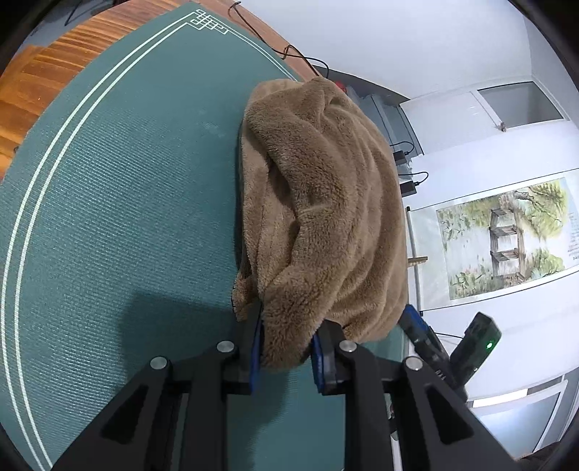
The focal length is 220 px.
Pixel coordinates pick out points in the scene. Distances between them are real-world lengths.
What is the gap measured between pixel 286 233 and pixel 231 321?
0.260ft

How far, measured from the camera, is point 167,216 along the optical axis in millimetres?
132

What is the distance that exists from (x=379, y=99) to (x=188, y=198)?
2.30 meters

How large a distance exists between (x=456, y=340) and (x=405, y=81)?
2234mm

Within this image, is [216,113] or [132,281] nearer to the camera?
[132,281]

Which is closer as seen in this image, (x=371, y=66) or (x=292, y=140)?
(x=292, y=140)

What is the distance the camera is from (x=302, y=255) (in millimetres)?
108

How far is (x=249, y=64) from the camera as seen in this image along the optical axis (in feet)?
0.78

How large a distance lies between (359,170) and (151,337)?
0.17 meters

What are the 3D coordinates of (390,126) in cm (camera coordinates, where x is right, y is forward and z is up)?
(91.7, 157.6, 104.5)

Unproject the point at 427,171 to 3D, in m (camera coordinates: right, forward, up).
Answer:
(1.150, 1.447, 0.607)

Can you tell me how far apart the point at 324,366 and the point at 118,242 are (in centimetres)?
12.5

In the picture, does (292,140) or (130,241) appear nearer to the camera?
(130,241)

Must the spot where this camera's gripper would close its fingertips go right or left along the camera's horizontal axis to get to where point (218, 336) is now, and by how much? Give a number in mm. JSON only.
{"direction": "left", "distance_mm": 46}

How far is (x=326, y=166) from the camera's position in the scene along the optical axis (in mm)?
124

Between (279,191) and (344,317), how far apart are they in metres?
0.09

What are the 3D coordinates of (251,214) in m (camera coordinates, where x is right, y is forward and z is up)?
(-0.020, 0.130, 0.019)

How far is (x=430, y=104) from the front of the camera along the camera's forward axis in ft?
4.98

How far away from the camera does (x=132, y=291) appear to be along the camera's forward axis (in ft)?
0.34

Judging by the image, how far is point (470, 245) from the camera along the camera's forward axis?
3.648ft

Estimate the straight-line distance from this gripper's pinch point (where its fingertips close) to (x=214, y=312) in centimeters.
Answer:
5.1

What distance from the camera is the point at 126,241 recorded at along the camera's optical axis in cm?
10.7

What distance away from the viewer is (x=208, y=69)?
17.9cm

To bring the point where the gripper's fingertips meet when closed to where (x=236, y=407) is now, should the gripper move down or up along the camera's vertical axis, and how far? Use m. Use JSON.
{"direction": "down", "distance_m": 0.083}

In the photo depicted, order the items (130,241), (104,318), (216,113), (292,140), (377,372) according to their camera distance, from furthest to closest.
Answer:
1. (216,113)
2. (292,140)
3. (130,241)
4. (104,318)
5. (377,372)

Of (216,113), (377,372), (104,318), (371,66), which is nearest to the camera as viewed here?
(377,372)

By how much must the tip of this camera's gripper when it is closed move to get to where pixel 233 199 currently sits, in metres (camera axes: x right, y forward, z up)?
(-0.043, 0.047, 0.074)
